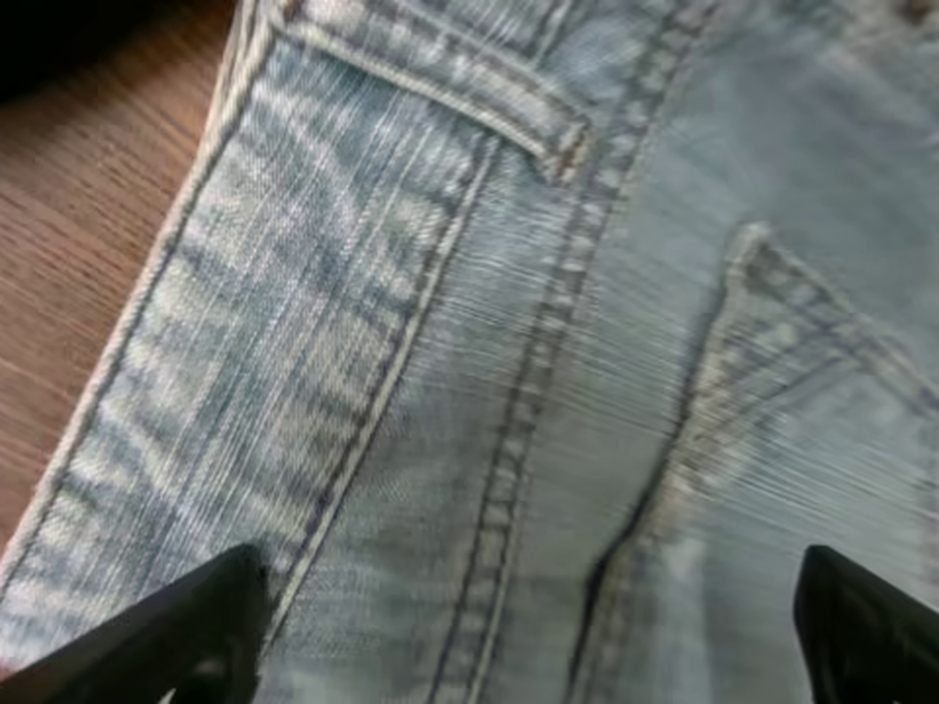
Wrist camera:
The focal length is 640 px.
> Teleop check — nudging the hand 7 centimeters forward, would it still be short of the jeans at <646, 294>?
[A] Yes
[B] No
[A]
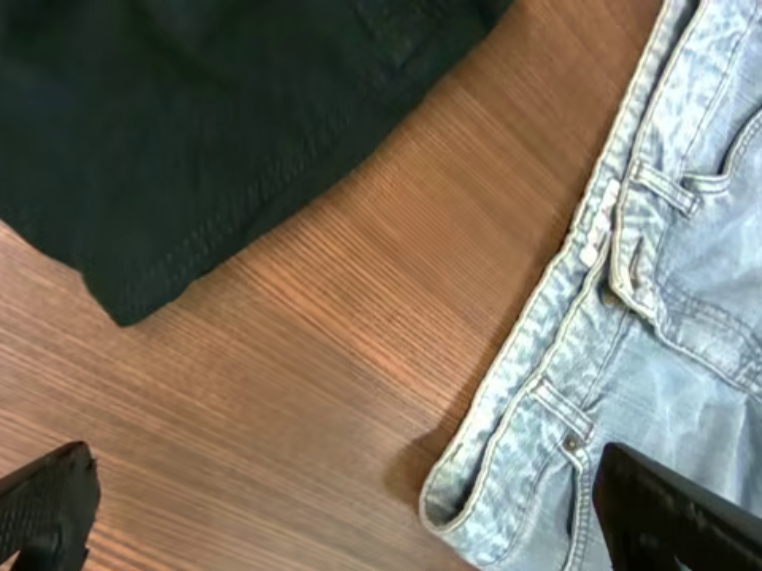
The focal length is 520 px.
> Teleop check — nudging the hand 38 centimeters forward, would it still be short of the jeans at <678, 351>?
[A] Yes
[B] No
[B]
